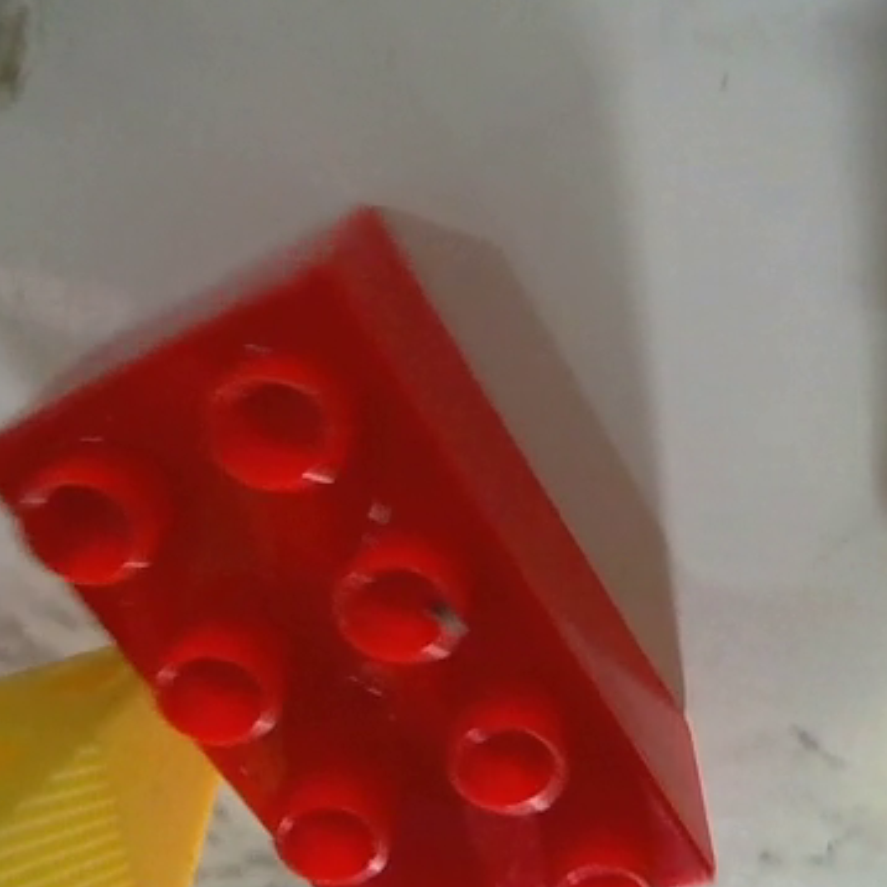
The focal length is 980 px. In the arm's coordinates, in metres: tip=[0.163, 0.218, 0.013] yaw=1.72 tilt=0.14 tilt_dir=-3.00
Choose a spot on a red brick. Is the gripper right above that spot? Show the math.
Red brick: pixel (362, 628)
Going straight down, the gripper lands at: (565, 689)
Error right in the image ≈ -0.015 m
Error up in the image ≈ 0.018 m
Image right, in the arm's axes = (cos(yaw), sin(yaw)) = (cos(1.72), sin(1.72)) = (-0.149, 0.989)
Image up, in the arm's axes = (-sin(yaw), cos(yaw)) = (-0.989, -0.149)
Move = error right · image right + error up · image up = -0.015 · (-0.149, 0.989) + 0.018 · (-0.989, -0.149) = (-0.016, -0.018) m
Target = tip + move = (0.163, 0.218) + (-0.016, -0.018) = (0.147, 0.200) m
Distance to move = √((-0.016)² + (-0.018)²) = 0.024 m
Lined up (within 0.02 m)? 0.024 ≥ 0.02, so no
